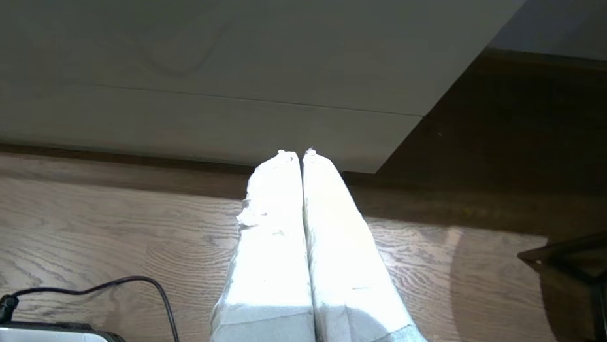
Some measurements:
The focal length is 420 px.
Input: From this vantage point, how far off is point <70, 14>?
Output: Roughly 0.438m.
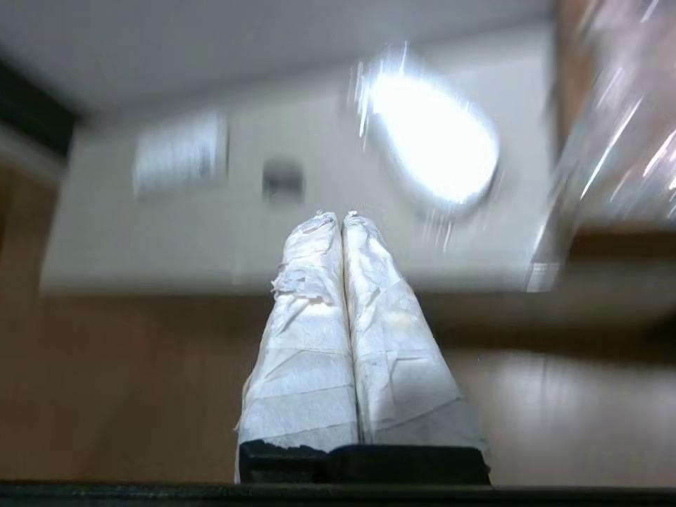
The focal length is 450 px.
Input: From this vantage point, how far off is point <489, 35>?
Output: Roughly 0.676m.
